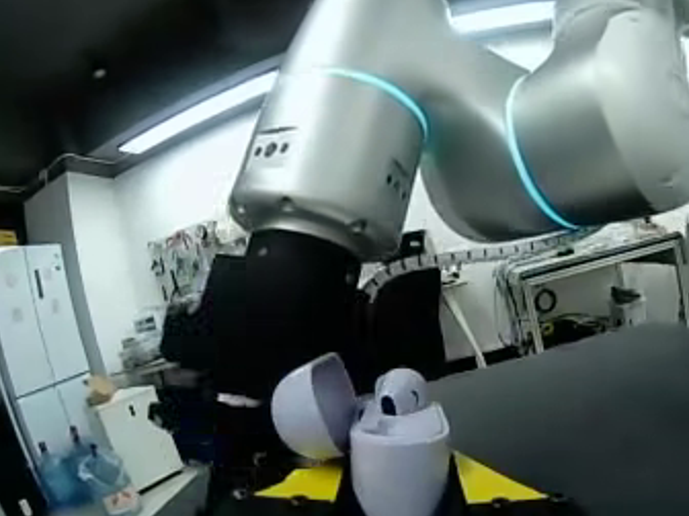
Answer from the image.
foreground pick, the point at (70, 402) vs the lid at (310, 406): the lid at (310, 406)
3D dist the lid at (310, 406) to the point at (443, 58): 0.2 m
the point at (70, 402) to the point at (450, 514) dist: 3.5 m
